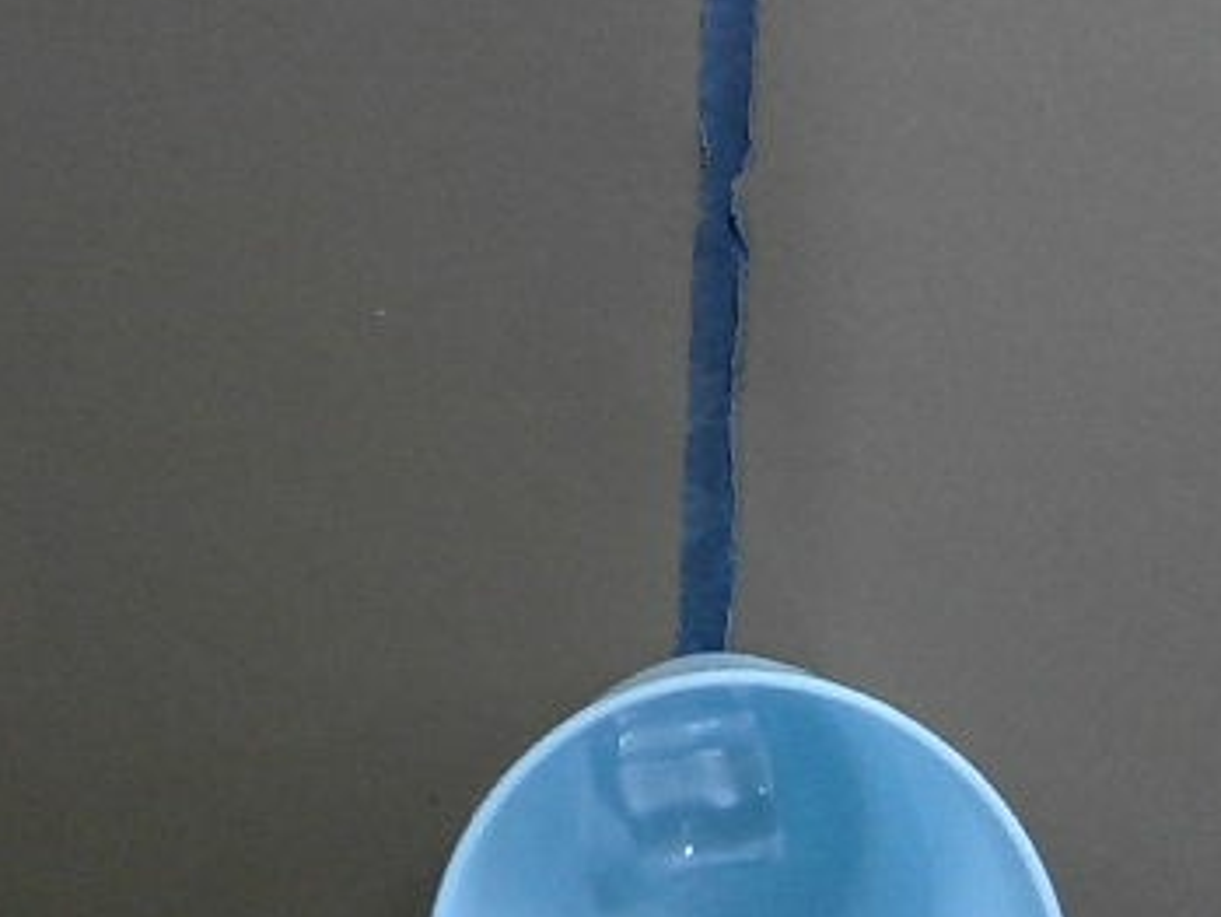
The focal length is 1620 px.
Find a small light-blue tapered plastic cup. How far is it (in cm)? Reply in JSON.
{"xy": [739, 813], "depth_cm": 26.8}
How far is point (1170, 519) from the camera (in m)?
0.28
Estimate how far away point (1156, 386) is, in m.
0.28
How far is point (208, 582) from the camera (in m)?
0.28
